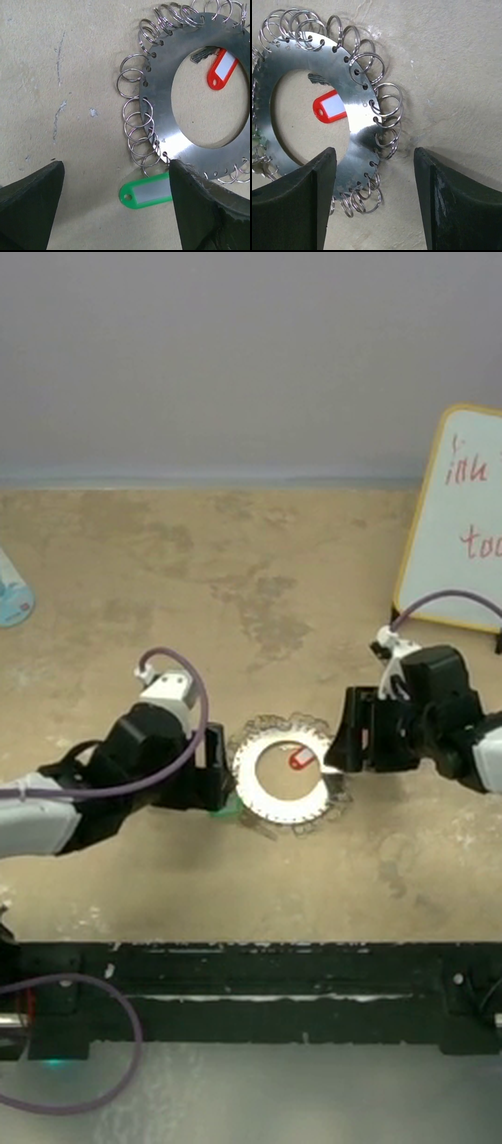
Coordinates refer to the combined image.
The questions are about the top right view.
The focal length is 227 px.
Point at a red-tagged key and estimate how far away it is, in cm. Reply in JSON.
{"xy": [329, 106], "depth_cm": 17.2}
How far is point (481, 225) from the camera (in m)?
0.054
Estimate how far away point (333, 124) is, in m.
0.180
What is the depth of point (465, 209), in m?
0.063
